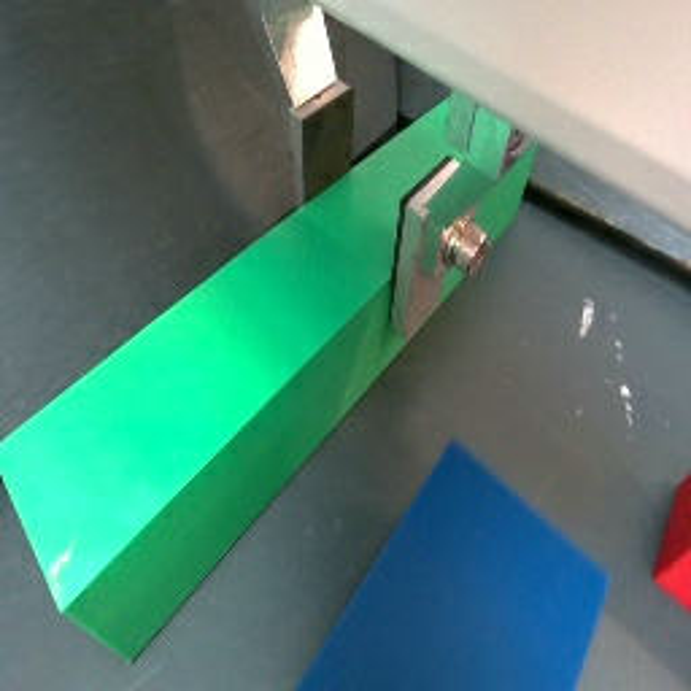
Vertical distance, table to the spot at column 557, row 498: 0 centimeters
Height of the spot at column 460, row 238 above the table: 4 centimeters
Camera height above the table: 12 centimeters
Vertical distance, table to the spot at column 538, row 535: 4 centimeters
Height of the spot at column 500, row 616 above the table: 4 centimeters
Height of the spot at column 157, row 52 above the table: 6 centimeters
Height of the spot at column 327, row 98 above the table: 5 centimeters
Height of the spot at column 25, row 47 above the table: 7 centimeters
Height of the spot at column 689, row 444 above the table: 0 centimeters
